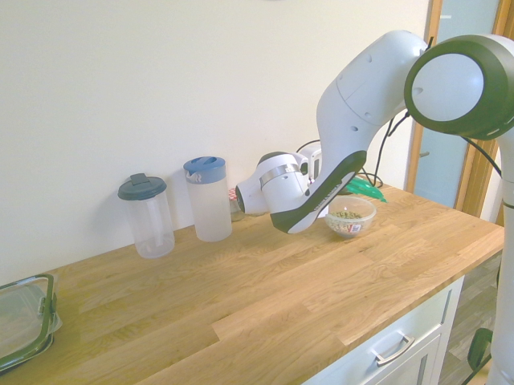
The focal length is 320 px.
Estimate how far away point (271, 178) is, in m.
0.669
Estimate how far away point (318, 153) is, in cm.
78.4
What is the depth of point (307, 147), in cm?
80.4
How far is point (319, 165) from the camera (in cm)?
80.6
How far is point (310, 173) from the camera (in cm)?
78.9
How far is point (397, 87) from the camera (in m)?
0.433
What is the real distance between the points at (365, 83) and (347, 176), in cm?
16.6
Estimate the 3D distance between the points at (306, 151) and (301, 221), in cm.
22.6
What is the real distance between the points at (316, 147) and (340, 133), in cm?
29.3
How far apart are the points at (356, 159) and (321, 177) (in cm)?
7.1
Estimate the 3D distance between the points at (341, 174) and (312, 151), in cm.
25.3
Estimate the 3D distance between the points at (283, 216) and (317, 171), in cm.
21.9
